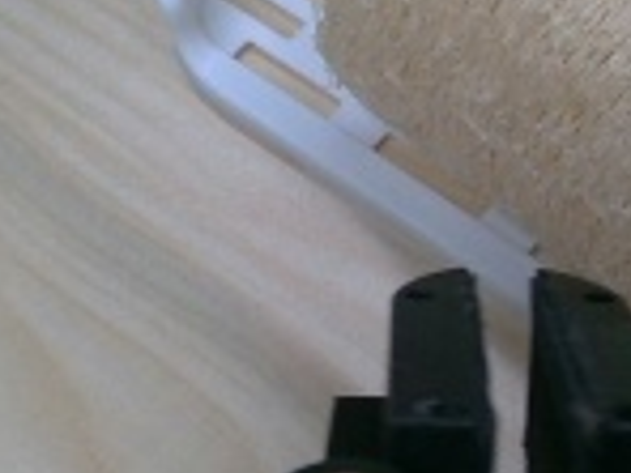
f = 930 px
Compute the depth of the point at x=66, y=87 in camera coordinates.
17 cm

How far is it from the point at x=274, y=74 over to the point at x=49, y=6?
5 cm

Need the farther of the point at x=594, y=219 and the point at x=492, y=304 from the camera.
The point at x=492, y=304

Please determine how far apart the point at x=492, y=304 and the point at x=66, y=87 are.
9 cm

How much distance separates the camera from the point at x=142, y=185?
16 cm

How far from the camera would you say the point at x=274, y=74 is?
17 cm

